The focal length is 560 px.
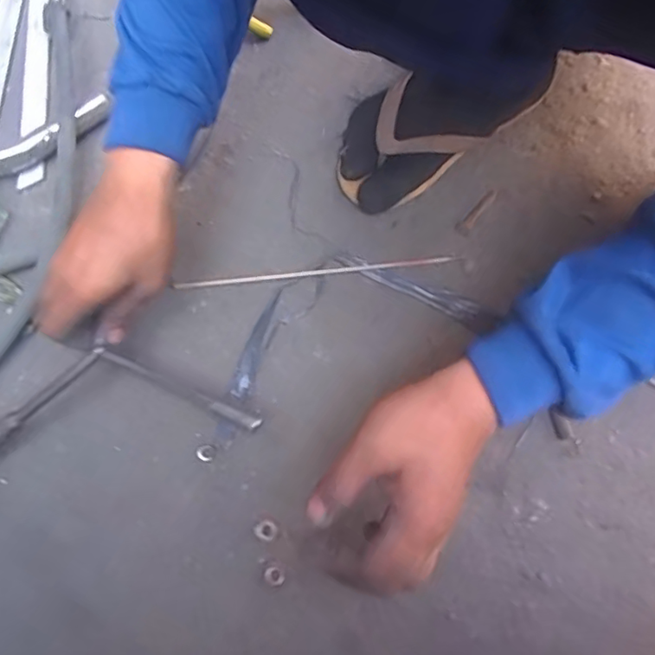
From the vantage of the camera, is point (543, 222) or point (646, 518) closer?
point (646, 518)

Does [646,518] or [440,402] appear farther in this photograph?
[646,518]

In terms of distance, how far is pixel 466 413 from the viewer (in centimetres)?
31.7

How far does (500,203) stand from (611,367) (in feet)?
0.82

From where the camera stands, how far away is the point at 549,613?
1.368ft

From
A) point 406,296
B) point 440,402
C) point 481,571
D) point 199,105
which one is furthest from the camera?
point 406,296

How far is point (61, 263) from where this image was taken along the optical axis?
1.146 ft

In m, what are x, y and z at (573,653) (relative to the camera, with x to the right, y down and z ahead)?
(0.165, 0.221, 0.409)

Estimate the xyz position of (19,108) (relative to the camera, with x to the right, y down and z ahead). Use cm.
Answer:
(-29.9, -21.3, 50.3)

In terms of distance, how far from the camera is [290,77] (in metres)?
0.55

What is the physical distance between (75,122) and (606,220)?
49.9 centimetres

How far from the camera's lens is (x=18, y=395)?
428 mm

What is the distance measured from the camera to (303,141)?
0.53 metres

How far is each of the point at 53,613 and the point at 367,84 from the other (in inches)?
20.86

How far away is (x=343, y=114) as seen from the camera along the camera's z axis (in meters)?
0.55

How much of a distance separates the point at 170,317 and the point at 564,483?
33.6 cm

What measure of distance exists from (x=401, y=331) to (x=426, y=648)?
0.748 feet

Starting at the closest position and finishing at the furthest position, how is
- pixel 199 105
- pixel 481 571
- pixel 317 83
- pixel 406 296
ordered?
pixel 199 105 < pixel 481 571 < pixel 406 296 < pixel 317 83

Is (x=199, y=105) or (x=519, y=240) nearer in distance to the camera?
(x=199, y=105)

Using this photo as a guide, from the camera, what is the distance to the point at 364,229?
50.6 cm

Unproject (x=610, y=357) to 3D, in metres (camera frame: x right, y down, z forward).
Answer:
(0.147, 0.014, 0.310)

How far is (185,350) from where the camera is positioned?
0.45 meters

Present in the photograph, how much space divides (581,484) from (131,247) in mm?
377
